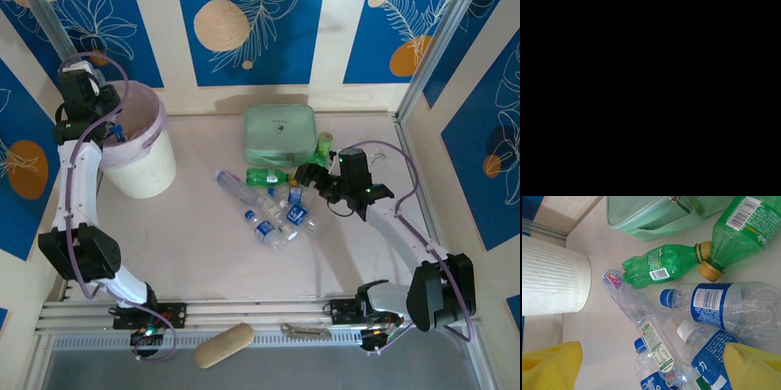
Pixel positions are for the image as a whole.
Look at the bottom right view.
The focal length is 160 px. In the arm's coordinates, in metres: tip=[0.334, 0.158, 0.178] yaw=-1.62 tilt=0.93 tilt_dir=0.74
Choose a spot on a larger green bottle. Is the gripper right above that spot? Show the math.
Larger green bottle: pixel (740, 229)
Where the gripper would land: (726, 332)
Offset right in the picture ≈ 0.028 m
Offset up in the picture ≈ 0.108 m
Picture right, in the arm's axes = (cos(yaw), sin(yaw)) = (cos(-1.62), sin(-1.62)) = (-0.049, -0.999)
Picture up, in the arm's axes = (-sin(yaw), cos(yaw)) = (0.999, -0.049)
Move = offset right × picture right + offset up × picture up = 0.028 × (-0.049, -0.999) + 0.108 × (0.999, -0.049) = (0.107, -0.033) m
Goal = tip + move = (0.334, 0.158) + (0.107, -0.033) = (0.441, 0.125) m
Distance to move = √(0.107² + (-0.033)²) = 0.112 m
Lined up (within 0.02 m)? 0.112 ≥ 0.02, so no
